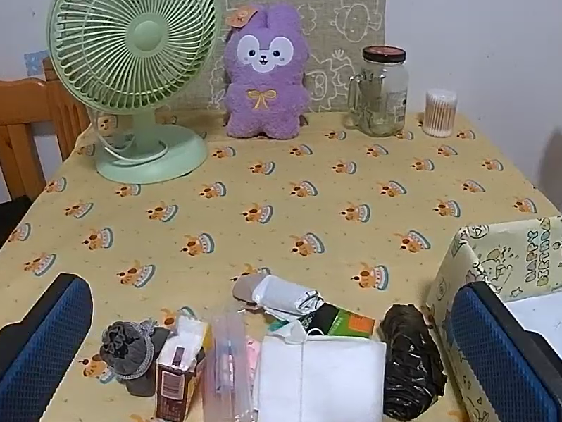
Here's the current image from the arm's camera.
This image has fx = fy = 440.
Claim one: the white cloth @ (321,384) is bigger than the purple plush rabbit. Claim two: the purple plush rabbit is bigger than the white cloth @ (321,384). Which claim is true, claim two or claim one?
claim two

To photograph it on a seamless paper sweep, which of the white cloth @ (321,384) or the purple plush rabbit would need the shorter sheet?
the white cloth

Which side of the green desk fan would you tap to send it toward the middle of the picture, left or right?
left

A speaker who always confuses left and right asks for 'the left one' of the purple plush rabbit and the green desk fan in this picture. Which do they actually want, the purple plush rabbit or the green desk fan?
the purple plush rabbit

